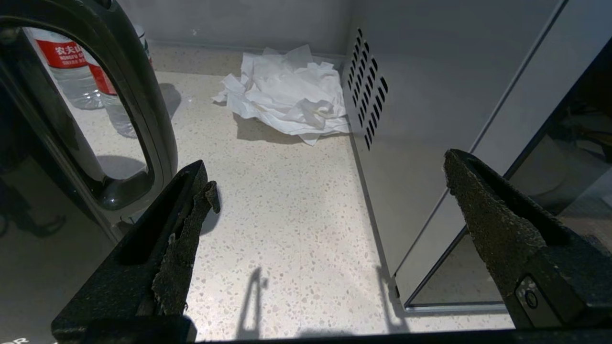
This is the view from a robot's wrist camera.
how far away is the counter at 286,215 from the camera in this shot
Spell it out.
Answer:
thirty-two centimetres
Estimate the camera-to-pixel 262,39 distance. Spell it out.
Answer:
forty-nine centimetres
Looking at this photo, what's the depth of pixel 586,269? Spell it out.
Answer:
seven centimetres
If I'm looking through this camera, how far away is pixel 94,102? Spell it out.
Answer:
thirty-eight centimetres
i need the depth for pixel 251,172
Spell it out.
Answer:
thirty-six centimetres
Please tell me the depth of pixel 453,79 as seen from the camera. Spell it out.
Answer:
seventeen centimetres
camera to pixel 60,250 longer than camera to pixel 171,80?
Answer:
no
